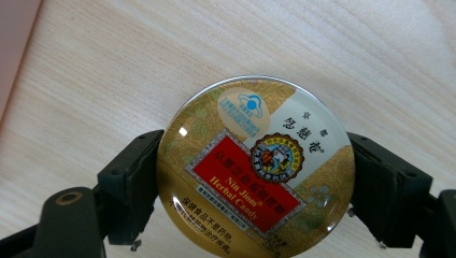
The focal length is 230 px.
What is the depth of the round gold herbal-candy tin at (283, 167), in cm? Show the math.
Actual size ≈ 6.2 cm
Opposite edges: (157, 167), (354, 167)
Apparent size = 354 − 157 = 197 px
Depth = focal length × actual size / apparent size = 230 × 6.2 / 197 = 7.2 cm
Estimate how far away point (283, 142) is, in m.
0.069
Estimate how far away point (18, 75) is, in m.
0.114
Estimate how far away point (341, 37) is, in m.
0.103
